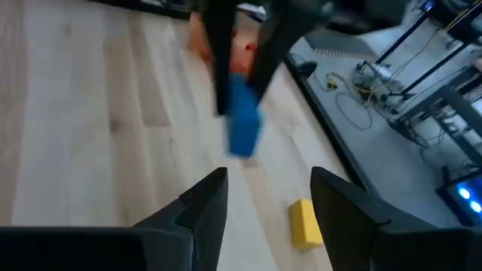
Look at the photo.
In a left-right flipped copy of this image, is the yellow block at (306, 239) to the right or left of the gripper?
Answer: Left
Counting pixel rows from the top of the image, which of the blue block at (243, 112) or the yellow block at (306, 239) has the lower row index?
Answer: The blue block
After exchanging the positions of the yellow block at (306, 239) and the blue block at (243, 112), would the camera see the blue block at (243, 112) as the more distant of the two?
Answer: Yes
